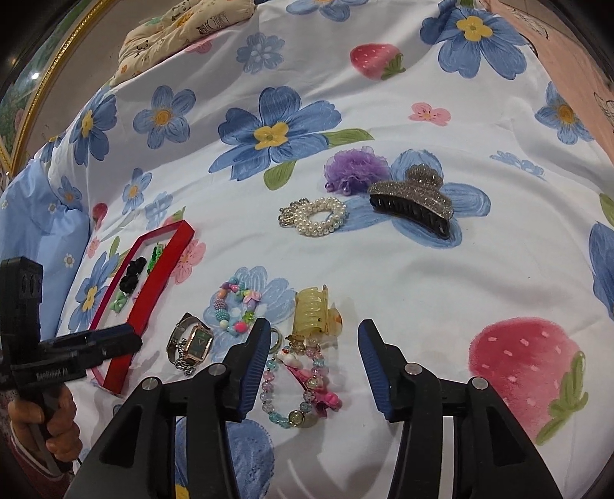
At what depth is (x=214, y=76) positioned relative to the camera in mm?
376

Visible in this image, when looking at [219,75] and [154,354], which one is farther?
[219,75]

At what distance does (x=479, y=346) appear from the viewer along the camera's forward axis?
129mm

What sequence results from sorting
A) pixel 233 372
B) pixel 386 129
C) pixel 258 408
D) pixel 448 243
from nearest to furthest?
pixel 233 372 → pixel 258 408 → pixel 448 243 → pixel 386 129

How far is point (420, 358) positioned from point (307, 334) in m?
0.084

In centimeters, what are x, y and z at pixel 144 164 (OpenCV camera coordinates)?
(-45.5, -26.9, 48.2)

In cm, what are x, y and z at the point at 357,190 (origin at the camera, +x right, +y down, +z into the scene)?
(5.3, -8.5, 26.5)

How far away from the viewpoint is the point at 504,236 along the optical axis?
168 millimetres

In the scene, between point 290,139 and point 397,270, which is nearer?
point 397,270

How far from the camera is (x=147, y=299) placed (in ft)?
0.882

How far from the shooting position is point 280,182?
1.086 feet

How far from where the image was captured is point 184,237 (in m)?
0.333

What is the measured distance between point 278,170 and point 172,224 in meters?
0.205

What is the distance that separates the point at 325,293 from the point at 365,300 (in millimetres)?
34

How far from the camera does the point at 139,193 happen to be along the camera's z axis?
498mm

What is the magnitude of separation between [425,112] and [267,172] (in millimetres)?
311

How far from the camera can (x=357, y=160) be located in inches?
10.36
